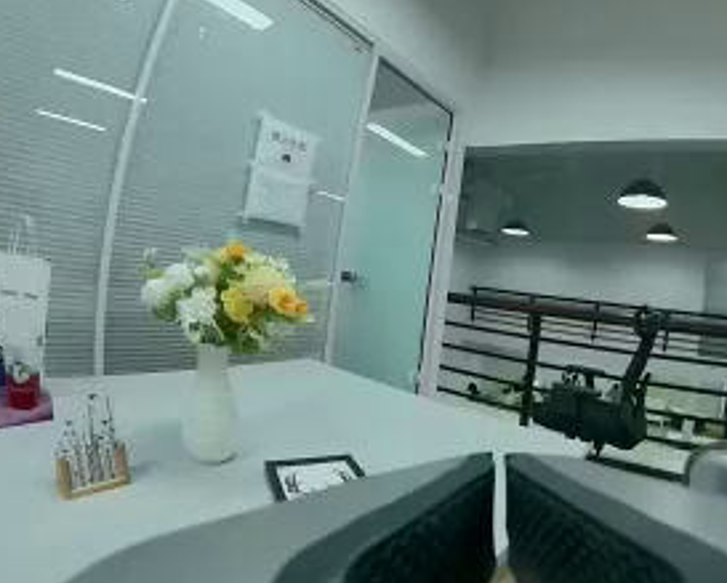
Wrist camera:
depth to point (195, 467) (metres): 0.67
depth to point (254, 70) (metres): 1.71
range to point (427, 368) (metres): 2.96
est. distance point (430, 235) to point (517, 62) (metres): 1.59
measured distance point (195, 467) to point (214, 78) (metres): 1.53
